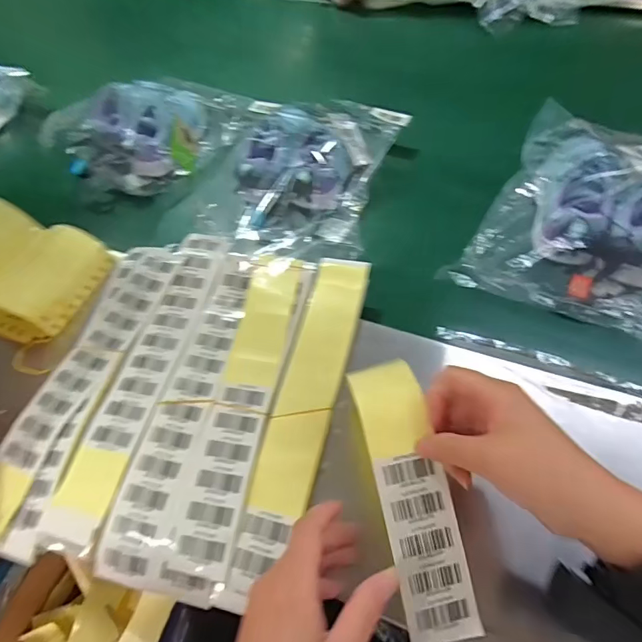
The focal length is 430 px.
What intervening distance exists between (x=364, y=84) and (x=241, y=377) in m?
1.11

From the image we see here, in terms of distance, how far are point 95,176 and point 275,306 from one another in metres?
0.35

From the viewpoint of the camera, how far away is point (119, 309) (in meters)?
0.46

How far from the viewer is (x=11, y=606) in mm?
596

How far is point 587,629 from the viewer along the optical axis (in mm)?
254

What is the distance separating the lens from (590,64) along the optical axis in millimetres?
921

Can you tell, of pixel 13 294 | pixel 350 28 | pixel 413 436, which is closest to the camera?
pixel 413 436

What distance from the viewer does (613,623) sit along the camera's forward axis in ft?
0.82

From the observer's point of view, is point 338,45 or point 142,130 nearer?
point 142,130

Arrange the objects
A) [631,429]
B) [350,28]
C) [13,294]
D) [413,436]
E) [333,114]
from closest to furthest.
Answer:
1. [413,436]
2. [631,429]
3. [13,294]
4. [333,114]
5. [350,28]

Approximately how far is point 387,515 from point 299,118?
0.49m

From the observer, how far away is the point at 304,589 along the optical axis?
0.25 metres

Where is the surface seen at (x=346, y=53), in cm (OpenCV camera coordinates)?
(7.1, -73.8, 117.5)

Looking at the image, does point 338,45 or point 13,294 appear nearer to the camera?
point 13,294

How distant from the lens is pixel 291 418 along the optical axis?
1.269ft

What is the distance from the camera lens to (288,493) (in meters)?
0.36

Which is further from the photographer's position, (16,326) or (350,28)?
(350,28)

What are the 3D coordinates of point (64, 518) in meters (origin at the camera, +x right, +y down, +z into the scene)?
(-0.216, 0.167, 0.360)

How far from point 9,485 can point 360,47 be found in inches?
48.58

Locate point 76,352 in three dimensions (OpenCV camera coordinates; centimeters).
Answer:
(-24.9, 3.3, 43.4)

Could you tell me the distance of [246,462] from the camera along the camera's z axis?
0.37 m

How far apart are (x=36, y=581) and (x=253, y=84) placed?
1.25 meters

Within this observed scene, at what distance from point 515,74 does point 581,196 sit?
0.76 m
